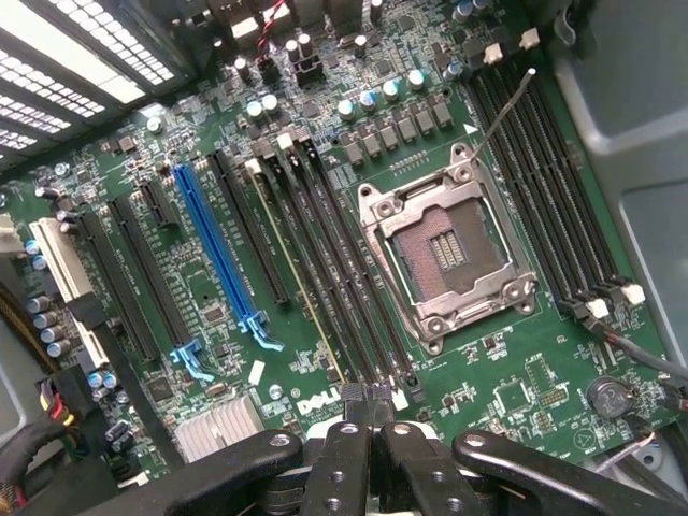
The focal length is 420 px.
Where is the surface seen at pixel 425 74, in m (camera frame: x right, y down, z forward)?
(0.045, -0.103, 0.230)

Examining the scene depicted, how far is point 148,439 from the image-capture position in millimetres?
244

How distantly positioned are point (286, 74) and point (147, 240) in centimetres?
12.0

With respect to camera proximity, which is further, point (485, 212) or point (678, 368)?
point (485, 212)

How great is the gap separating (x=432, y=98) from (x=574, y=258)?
0.385 feet

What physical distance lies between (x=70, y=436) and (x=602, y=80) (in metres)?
0.315

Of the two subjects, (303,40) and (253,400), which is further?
(253,400)

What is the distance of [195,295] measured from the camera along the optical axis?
23.9cm

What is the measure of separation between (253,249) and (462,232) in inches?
4.49

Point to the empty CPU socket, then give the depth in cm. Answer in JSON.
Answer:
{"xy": [446, 253], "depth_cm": 23.2}

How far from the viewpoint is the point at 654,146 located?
189 mm

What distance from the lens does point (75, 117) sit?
218 millimetres

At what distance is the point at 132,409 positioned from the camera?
242 millimetres

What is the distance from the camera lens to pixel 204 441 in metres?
0.234

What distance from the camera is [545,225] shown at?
23.1 centimetres

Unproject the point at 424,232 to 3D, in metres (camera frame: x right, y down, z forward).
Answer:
(0.044, -0.017, 0.231)

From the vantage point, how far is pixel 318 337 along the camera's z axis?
238mm

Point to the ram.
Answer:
(298,284)

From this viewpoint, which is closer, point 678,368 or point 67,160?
point 678,368
